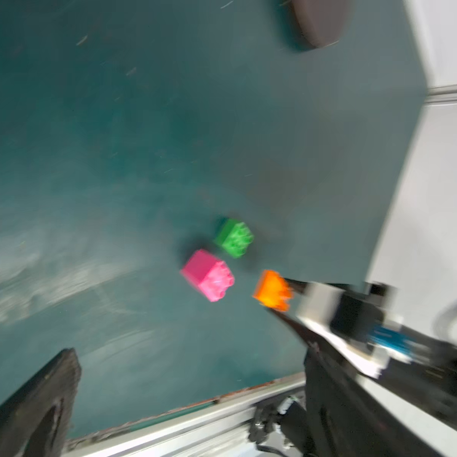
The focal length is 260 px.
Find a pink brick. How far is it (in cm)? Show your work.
Location: (206, 272)
Endpoints: (190, 258), (226, 289)
Span in pixels = sqrt((226 - 190)^2 + (289 - 258)^2) = 48 px
True span ≈ 5.0 cm
Distance = focal length * true span / span in pixels = 260 * 5.0 / 48 = 27.1 cm
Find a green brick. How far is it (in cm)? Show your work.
Location: (234, 238)
Endpoints: (226, 251), (244, 222)
Span in pixels = sqrt((244 - 226)^2 + (251 - 222)^2) = 34 px
True span ≈ 3.8 cm
Distance = focal length * true span / span in pixels = 260 * 3.8 / 34 = 29.1 cm
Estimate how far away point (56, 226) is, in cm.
20.3
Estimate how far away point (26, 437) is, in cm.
6.8
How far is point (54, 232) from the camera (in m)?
0.204
